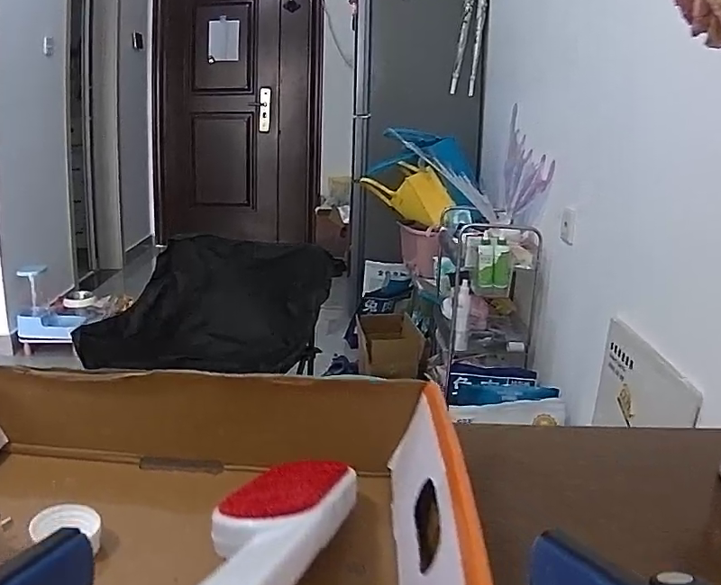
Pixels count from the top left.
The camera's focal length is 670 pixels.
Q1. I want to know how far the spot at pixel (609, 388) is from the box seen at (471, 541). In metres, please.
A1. 1.18 metres

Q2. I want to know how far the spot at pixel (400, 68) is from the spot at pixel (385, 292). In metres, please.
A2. 0.96 metres

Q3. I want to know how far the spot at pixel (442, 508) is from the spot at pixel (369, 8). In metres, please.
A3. 2.71 metres

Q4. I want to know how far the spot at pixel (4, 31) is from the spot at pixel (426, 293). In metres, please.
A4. 1.97 metres

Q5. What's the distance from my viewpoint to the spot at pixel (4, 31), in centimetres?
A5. 230 centimetres

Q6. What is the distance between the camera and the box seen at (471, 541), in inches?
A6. 10 inches

